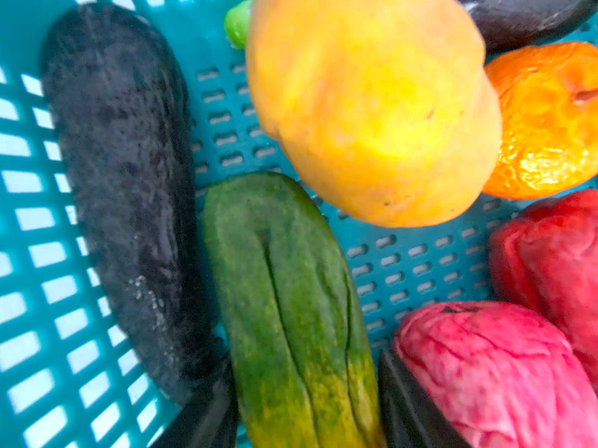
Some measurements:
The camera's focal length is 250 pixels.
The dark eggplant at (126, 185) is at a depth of 78 mm.
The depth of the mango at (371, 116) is 52 mm.
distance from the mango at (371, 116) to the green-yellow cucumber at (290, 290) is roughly 50 mm
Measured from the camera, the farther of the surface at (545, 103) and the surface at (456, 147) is the surface at (545, 103).
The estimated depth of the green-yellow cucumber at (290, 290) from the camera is 76 mm.
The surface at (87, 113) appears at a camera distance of 75 mm.
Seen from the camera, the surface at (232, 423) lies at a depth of 85 mm.
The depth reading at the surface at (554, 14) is 90 mm.
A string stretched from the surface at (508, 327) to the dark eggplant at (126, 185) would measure 128 mm.
